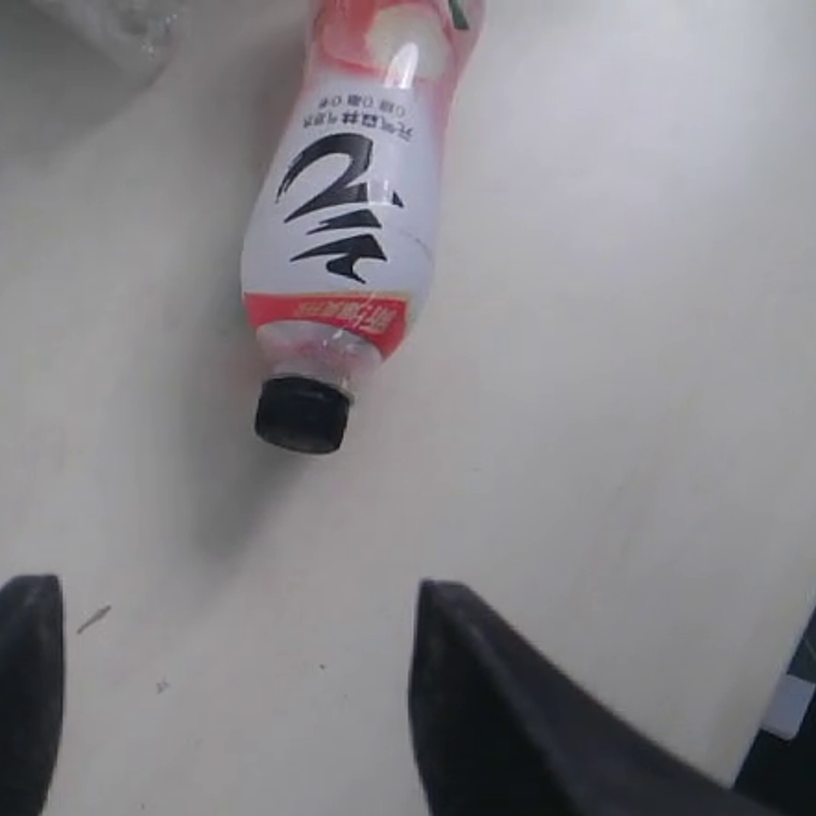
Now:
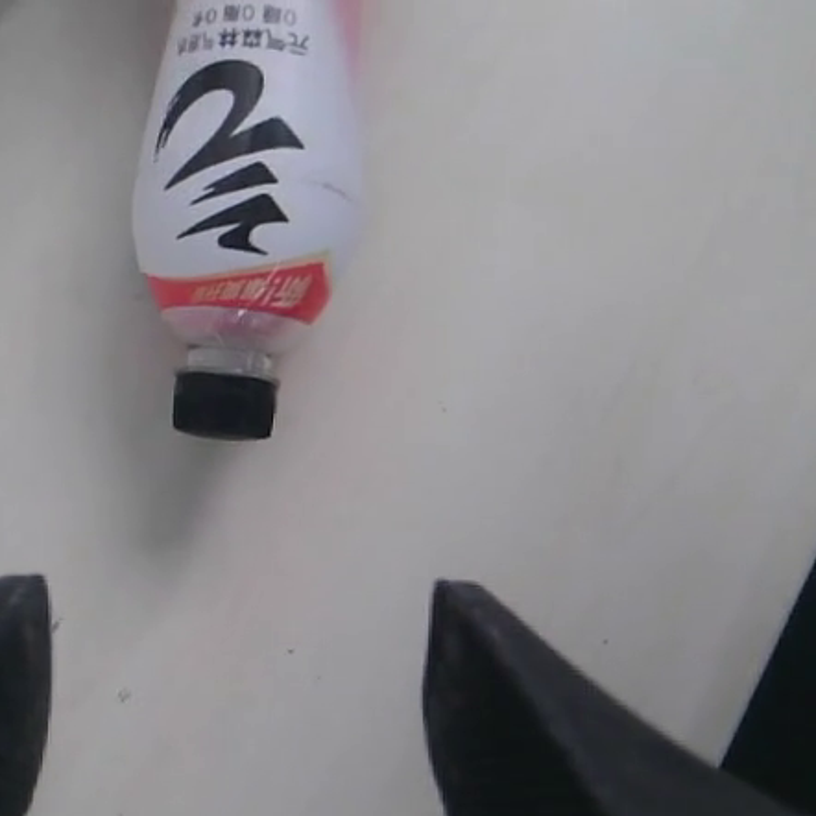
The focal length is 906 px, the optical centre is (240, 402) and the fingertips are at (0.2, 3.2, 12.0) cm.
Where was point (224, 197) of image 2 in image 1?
[335, 231]
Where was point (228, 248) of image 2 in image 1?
[333, 272]
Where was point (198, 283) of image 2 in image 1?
[302, 299]
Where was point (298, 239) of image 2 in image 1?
[391, 276]
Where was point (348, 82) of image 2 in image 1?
[436, 174]
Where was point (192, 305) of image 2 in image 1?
[293, 319]
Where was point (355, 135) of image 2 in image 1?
[438, 214]
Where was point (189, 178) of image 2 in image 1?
[306, 214]
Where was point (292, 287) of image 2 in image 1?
[380, 316]
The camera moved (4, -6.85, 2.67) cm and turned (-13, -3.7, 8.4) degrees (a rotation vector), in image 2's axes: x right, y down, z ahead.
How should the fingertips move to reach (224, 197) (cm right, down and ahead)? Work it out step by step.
Same point in image 1: (335, 231)
Lens distortion: small
Without the rotation = (335, 231) rotated by (13, 3.7, -8.4) degrees = (360, -15)
Disparity in y = -15 - 197 = -212 px
Pixels from centre = -15 - 402 = -417 px
Depth = (focal length * move down - pixels from centre * move ahead) / disparity = (906 * (-6.85) - (-417) * 2.67) / (-212) = (-6206.1 - (-1113.39)) / (-212) = -5092.71 / (-212) = 24.0 cm
Right of the camera = (x - centre x) * depth / focal length = (224 - 240) * 24.0 / 906 = -0.4 cm
Down from the camera = (y - centre y) * depth / focal length = (197 - 402) * 24.0 / 906 = -5.4 cm
Offset = (right, down, depth) - fingertips = (-0.4, -5.4, 24.0) - (0.2, 3.2, 12.0) = (-0.6, -8.6, 12.0) cm
Would the fingertips close on that exact spot? no
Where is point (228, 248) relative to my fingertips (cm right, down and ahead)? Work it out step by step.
Same point in image 1: (333, 272)
Lens distortion: small
Without the rotation = (333, 272) rotated by (13, 3.7, -8.4) degrees = (363, 32)
Disparity in y = 32 - 248 = -216 px
Pixels from centre = 32 - 402 = -370 px
Depth = (focal length * move down - pixels from centre * move ahead) / disparity = (906 * (-6.85) - (-370) * 2.67) / (-216) = (-6206.1 - (-987.9)) / (-216) = -5218.2 / (-216) = 24.2 cm
Right of the camera = (x - centre x) * depth / focal length = (228 - 240) * 24.2 / 906 = -0.3 cm
Down from the camera = (y - centre y) * depth / focal length = (248 - 402) * 24.2 / 906 = -4.1 cm
Offset = (right, down, depth) - fingertips = (-0.3, -4.1, 24.2) - (0.2, 3.2, 12.0) = (-0.5, -7.3, 12.2) cm
Would the fingertips close on that exact spot? no
